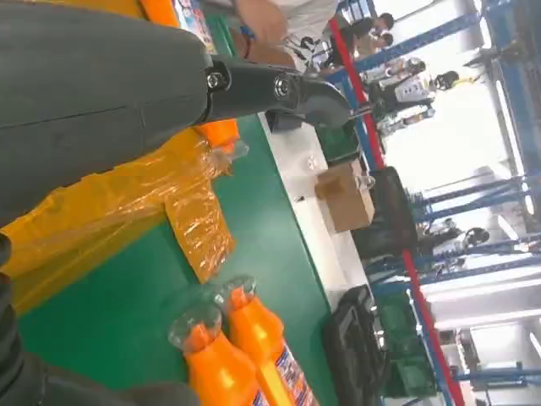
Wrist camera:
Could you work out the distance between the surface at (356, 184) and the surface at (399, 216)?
Roughly 0.789 meters in a straight line.
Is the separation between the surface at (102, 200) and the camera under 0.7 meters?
Yes
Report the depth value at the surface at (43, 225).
Estimated at 0.302 meters.
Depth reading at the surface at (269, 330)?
I'd say 0.482 meters.
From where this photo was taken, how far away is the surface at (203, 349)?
Approximately 0.384 meters.
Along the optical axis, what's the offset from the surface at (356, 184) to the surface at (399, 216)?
by 0.682 meters
